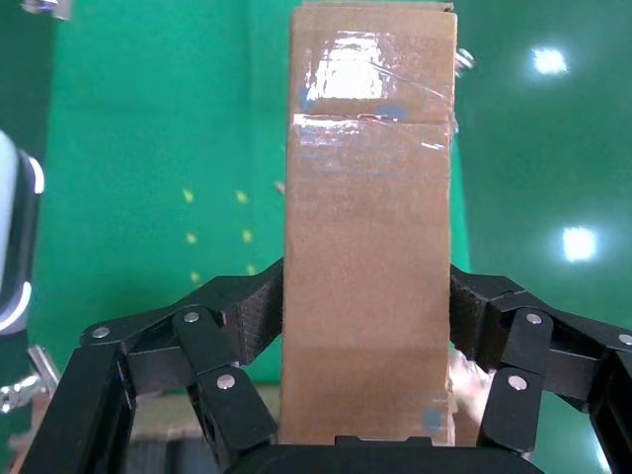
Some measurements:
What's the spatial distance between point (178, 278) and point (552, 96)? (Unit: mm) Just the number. 631
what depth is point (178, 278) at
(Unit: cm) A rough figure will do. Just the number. 55
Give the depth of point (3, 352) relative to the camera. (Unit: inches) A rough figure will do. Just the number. 20
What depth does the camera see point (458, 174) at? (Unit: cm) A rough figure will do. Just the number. 63
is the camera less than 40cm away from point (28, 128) No
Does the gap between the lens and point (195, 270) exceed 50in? No
